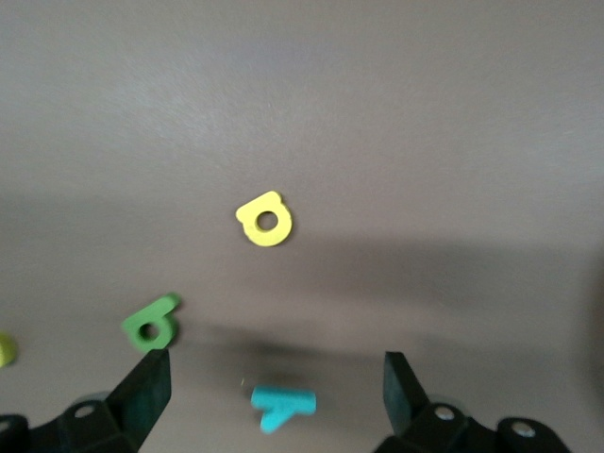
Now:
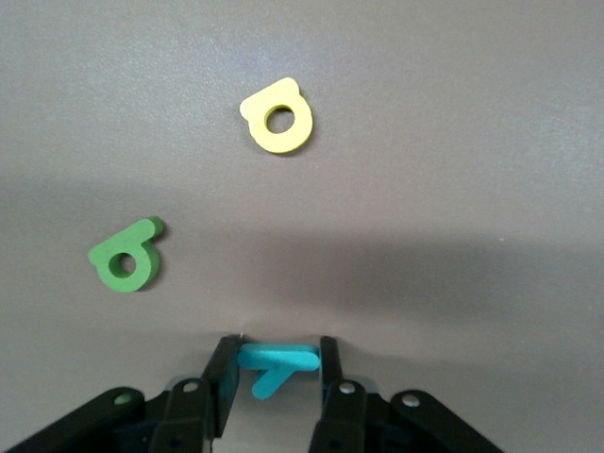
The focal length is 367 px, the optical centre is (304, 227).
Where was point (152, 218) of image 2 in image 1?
[170, 295]
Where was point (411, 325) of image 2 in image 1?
[376, 370]
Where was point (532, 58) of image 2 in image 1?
[457, 168]
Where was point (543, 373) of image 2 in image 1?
[480, 403]
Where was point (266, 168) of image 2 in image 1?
[258, 255]
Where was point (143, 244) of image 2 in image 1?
[165, 316]
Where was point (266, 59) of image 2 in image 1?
[254, 174]
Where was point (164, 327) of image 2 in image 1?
[183, 379]
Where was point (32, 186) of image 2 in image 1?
[75, 273]
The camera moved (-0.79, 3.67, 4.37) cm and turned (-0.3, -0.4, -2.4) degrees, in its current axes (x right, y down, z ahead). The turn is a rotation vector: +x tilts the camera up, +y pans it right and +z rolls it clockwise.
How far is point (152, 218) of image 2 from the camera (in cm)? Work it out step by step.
Same point in image 1: (170, 295)
Lens distortion: small
With the camera's turn undone = (170, 295) rotated by (0.3, 0.4, 2.4) degrees = (170, 287)
Shift in y = 287 - 218 = 69 px
Pixels from centre = 287 - 227 = 60 px
Depth = (focal length * move down - pixels from centre * move ahead) / shift = (367 * 3.67 - 60 * 4.37) / 69 = (1346.89 - 262.2) / 69 = 1084.69 / 69 = 15.7 cm
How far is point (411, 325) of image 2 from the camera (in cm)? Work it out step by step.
Same point in image 1: (376, 370)
Lens distortion: small
With the camera's turn undone = (376, 370) rotated by (0.3, 0.4, 2.4) degrees = (373, 371)
Shift in y = 371 - 325 = 46 px
Pixels from centre = 371 - 227 = 144 px
Depth = (focal length * move down - pixels from centre * move ahead) / shift = (367 * 3.67 - 144 * 4.37) / 46 = (1346.89 - 629.28) / 46 = 717.61 / 46 = 15.6 cm
